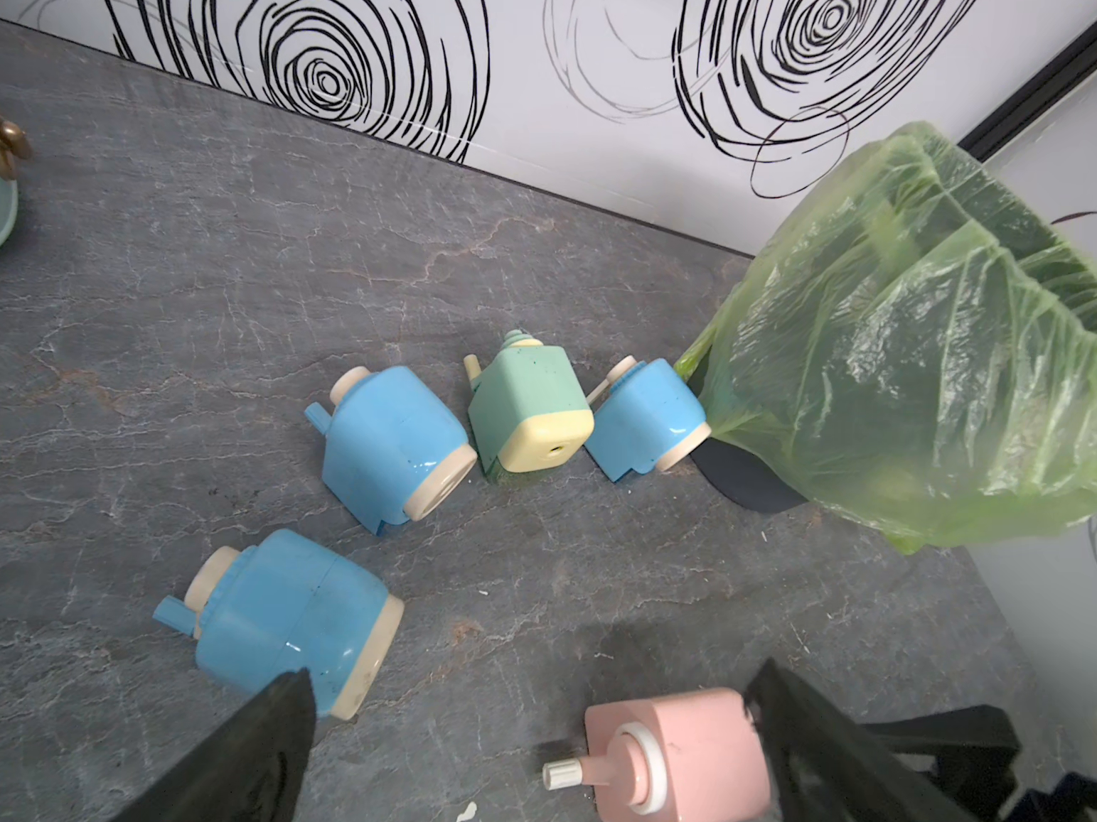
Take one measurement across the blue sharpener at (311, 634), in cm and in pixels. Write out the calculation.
Real size: about 7.0 cm
Edges: (214, 585), (379, 668)
Apparent size = sqrt((379 - 214)^2 + (668 - 585)^2) = 185 px
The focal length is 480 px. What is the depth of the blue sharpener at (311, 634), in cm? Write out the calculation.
Depth = focal length * real size / apparent size = 480 * 7.0 / 185 = 18.2 cm
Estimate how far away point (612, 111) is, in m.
0.526
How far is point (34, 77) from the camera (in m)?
0.344
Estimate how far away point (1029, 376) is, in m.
0.238
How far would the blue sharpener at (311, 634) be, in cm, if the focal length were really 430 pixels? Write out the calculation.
Depth = focal length * real size / apparent size = 430 * 7.0 / 185 = 16.3 cm
